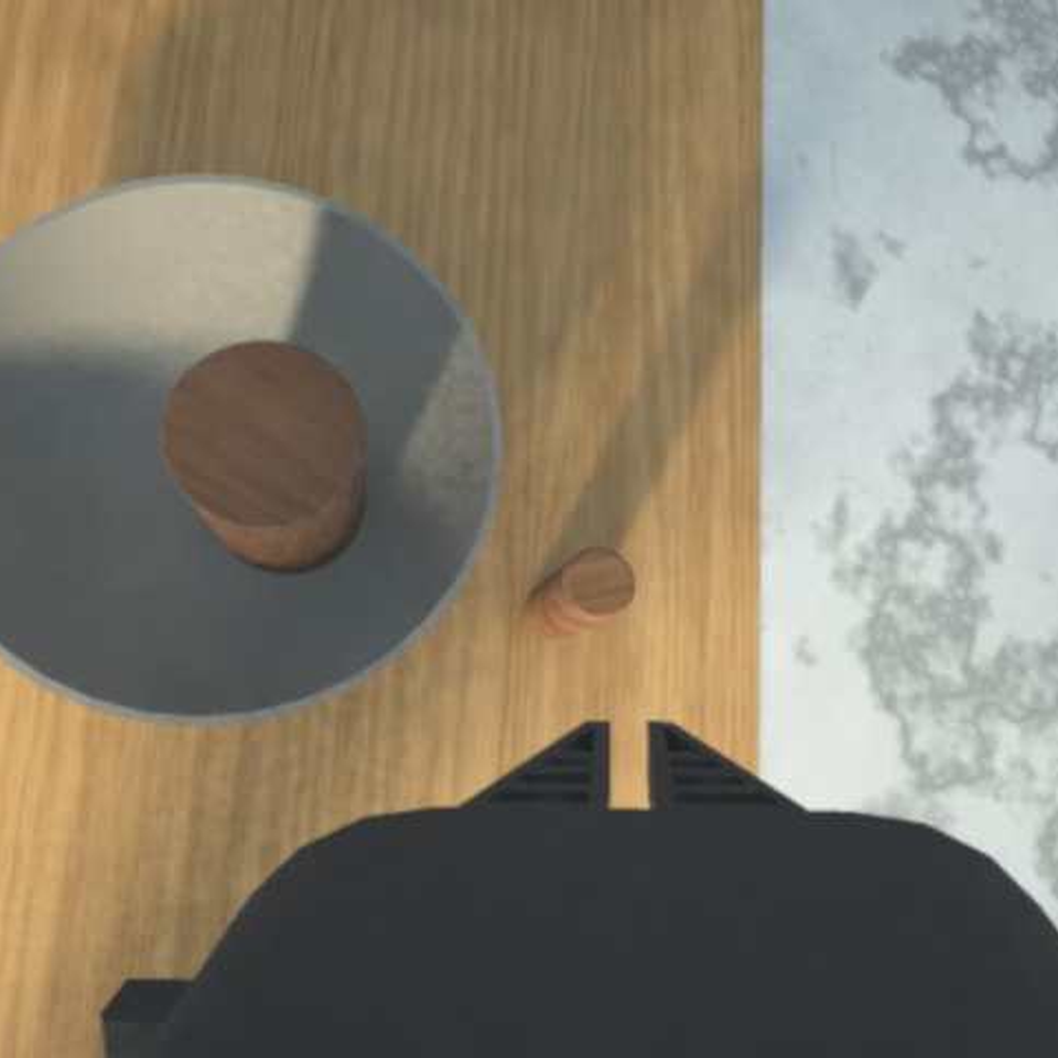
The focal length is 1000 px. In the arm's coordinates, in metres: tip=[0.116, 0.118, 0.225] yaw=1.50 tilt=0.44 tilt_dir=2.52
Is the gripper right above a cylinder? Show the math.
Cylinder: pixel (580, 594)
Where the gripper would land: (487, 731)
Gap right in the image ≈ 0.017 m
Gap up in the image ≈ 0.041 m
Image right, in the arm's axes = (cos(yaw), sin(yaw)) = (cos(1.50), sin(1.50)) = (0.071, 0.997)
Image up, in the arm's axes = (-sin(yaw), cos(yaw)) = (-0.997, 0.071)
Move = gap right × image right + gap up × image up = 0.017 × (0.071, 0.997) + 0.041 × (-0.997, 0.071) = (-0.040, 0.020) m
New position = tip + move = (0.116, 0.118) + (-0.040, 0.020) = (0.076, 0.138) m
Distance to move = √((-0.040)² + 0.020²) = 0.045 m
Lined up (within 0.02 m)? 0.045 ≥ 0.02, so no
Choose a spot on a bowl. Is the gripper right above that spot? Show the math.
Bowl: pixel (89, 483)
Where the gripper would land: (487, 731)
Gap right in the image ≈ -0.140 m
Gap up in the image ≈ 0.083 m
Image right, in the arm's axes = (cos(yaw), sin(yaw)) = (cos(1.50), sin(1.50)) = (0.071, 0.997)
Image up, in the arm's axes = (-sin(yaw), cos(yaw)) = (-0.997, 0.071)
Move = gap right × image right + gap up × image up = -0.140 × (0.071, 0.997) + 0.083 × (-0.997, 0.071) = (-0.093, -0.134) m
New position = tip + move = (0.116, 0.118) + (-0.093, -0.134) = (0.023, -0.016) m
Distance to move = √((-0.093)² + (-0.134)²) = 0.163 m
Lined up (within 0.02 m)? 0.163 ≥ 0.02, so no
